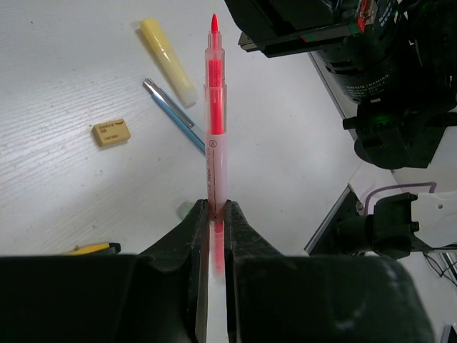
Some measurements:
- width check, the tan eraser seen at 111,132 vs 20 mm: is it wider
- Yes.
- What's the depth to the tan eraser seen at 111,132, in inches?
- 11.7 in.
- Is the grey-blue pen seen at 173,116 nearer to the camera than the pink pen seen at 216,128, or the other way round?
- The pink pen.
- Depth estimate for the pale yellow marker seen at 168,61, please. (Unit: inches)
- 14.2 in.
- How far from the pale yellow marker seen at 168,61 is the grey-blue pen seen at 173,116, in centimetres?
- 7.4 cm.
